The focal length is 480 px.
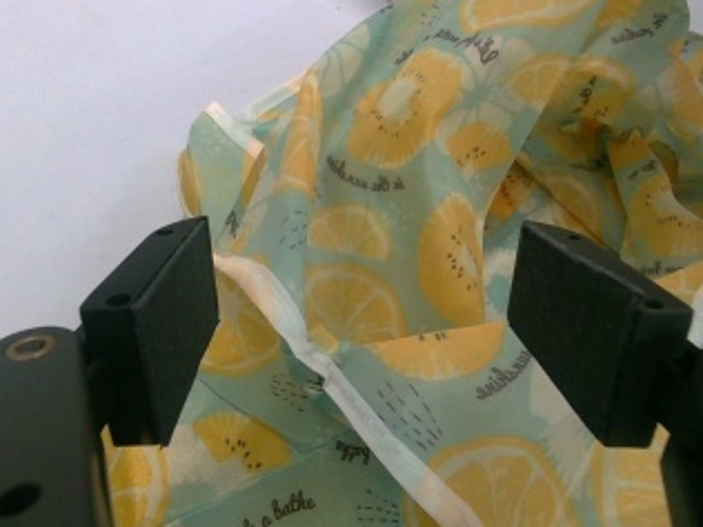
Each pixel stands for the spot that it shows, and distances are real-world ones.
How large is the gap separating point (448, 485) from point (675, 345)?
5.4 centimetres

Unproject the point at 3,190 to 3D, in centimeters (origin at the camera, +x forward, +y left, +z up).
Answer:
(21.1, 15.8, 3.3)

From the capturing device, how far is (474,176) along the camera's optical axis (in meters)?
0.167

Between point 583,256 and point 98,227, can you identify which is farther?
point 98,227

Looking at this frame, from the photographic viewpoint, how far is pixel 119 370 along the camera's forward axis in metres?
0.072

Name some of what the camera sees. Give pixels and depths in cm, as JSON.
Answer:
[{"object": "lemon cloth", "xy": [439, 199], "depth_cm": 15.8}]

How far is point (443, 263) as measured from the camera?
16.1 centimetres

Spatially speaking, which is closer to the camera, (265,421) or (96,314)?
(96,314)

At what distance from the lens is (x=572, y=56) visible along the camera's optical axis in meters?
0.164

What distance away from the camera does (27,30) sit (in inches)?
10.47

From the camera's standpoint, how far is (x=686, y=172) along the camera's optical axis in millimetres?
227

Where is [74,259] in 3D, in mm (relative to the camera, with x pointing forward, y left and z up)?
(199, 117, 2)

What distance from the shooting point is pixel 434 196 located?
158mm

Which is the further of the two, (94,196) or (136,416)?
(94,196)

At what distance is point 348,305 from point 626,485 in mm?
94

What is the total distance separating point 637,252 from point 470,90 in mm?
112

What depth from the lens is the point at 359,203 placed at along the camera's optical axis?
169 mm

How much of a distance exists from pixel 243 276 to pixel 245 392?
0.069m
